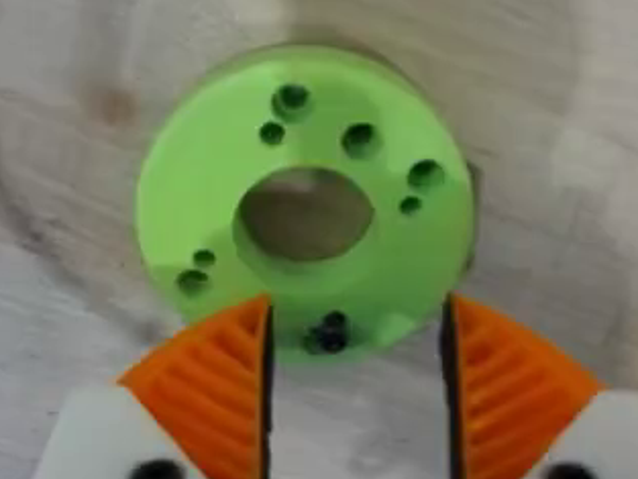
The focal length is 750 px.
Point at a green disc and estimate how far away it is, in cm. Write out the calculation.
Pixel: (306, 107)
Edges: (158, 137), (463, 267)
Size in the image = sqrt((463 - 158)^2 + (267 - 137)^2) = 332 px
Actual size ≈ 8.5 cm
Distance = focal length * actual size / size in the image = 750 * 8.5 / 332 = 19.2 cm
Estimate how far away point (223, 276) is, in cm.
19.9
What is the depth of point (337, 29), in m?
0.188
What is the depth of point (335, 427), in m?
0.253
